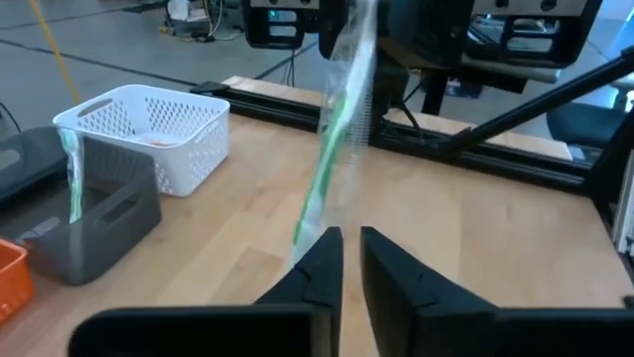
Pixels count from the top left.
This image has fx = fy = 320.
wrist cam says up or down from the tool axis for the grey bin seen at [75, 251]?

down

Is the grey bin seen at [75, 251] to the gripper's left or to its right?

left

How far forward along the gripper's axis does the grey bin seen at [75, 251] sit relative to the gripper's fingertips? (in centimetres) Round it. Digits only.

16

